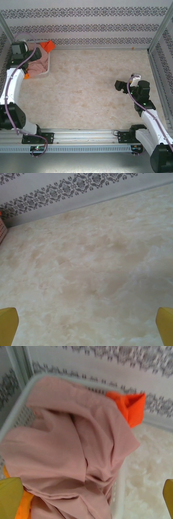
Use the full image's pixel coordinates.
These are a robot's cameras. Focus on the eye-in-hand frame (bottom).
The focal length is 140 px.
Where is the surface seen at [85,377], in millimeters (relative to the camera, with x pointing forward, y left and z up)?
(423, 1, 164)

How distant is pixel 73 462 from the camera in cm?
20.7

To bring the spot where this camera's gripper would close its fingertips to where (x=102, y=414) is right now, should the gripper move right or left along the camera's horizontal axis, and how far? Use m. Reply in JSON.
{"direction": "right", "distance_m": 0.023}

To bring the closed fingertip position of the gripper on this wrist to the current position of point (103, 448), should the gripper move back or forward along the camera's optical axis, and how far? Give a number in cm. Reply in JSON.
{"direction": "forward", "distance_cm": 12.1}

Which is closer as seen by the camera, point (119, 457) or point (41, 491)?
point (41, 491)

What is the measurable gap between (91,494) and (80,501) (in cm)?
2.0

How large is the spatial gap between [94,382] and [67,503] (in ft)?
1.08

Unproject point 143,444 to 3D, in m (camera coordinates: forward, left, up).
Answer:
(0.443, -0.181, -0.037)

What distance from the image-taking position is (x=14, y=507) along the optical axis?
88mm

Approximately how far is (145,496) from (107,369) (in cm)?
35.5

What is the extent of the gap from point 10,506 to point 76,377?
0.41 m

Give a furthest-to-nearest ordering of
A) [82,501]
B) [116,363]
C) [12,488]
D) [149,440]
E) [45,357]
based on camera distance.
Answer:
[149,440], [45,357], [116,363], [82,501], [12,488]

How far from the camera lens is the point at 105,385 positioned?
40.7 cm

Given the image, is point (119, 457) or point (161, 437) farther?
point (161, 437)

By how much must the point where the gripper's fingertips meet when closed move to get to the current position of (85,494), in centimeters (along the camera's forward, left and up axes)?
(9.6, 0.6, -4.8)

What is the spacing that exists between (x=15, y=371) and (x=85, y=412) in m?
0.31

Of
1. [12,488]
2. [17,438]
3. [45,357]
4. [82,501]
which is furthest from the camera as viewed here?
[45,357]

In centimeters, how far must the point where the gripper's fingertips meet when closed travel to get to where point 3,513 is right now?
5.3

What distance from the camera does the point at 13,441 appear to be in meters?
0.22

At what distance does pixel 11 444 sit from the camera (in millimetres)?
221

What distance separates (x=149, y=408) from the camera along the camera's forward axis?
456 millimetres

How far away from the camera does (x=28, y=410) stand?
1.189 feet

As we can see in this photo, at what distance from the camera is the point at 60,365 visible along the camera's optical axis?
1.349 ft

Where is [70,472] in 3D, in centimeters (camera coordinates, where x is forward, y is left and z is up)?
(20.5, 2.3, -5.9)

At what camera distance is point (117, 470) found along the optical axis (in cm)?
24.8

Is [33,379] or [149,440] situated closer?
[33,379]

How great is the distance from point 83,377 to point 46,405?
188mm
